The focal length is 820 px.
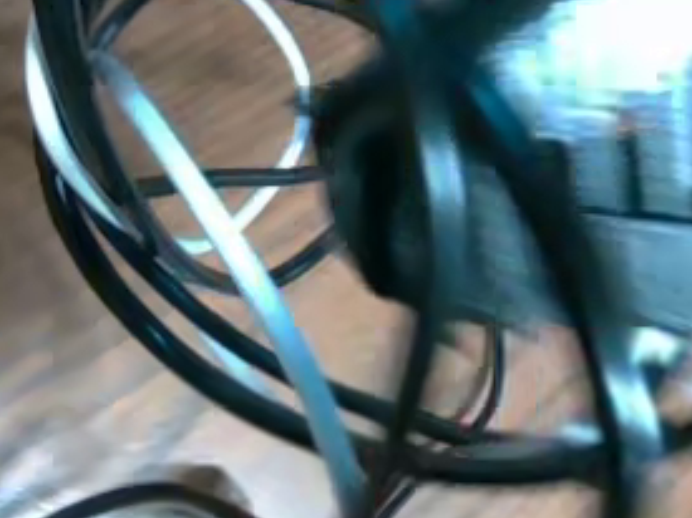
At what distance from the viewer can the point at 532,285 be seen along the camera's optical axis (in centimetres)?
6.3

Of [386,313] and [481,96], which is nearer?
[481,96]

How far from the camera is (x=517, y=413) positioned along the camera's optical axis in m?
0.27

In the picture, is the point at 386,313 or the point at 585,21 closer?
the point at 585,21

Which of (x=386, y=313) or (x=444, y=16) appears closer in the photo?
(x=444, y=16)

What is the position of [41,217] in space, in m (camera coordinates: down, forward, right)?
(-0.010, 0.196, -0.076)

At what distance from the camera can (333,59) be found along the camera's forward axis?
0.795 feet

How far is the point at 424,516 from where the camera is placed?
246 millimetres

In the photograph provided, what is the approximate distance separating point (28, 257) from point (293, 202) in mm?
75

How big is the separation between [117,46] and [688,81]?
178mm

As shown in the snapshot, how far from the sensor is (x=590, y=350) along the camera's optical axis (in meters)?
0.06

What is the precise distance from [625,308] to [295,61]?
0.19 m

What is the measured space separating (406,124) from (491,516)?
22.3 centimetres

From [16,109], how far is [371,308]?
0.11 meters

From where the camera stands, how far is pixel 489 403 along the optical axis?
0.26 meters

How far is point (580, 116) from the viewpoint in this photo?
2.33 inches

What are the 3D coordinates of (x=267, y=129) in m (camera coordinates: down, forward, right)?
(-0.036, 0.230, -0.023)

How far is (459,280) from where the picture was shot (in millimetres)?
62

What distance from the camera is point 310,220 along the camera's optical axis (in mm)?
234

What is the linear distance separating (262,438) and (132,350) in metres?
0.04

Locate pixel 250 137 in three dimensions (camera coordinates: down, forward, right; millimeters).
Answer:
(-34, 227, -27)
